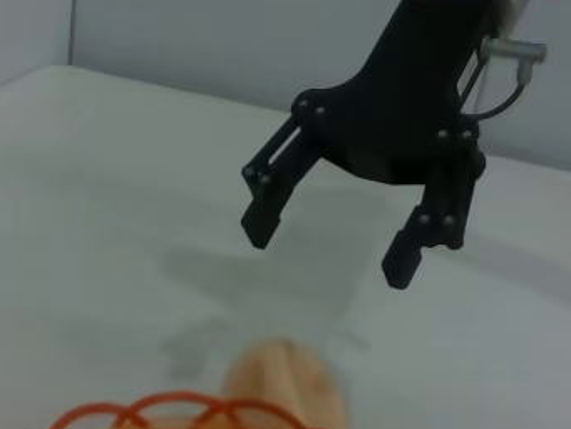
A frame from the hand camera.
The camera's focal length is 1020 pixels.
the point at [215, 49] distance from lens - 96 centimeters.
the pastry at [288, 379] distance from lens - 44 centimeters.
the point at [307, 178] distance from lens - 80 centimeters.
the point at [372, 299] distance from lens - 62 centimeters.
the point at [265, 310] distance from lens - 58 centimeters.
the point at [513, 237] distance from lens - 76 centimeters.
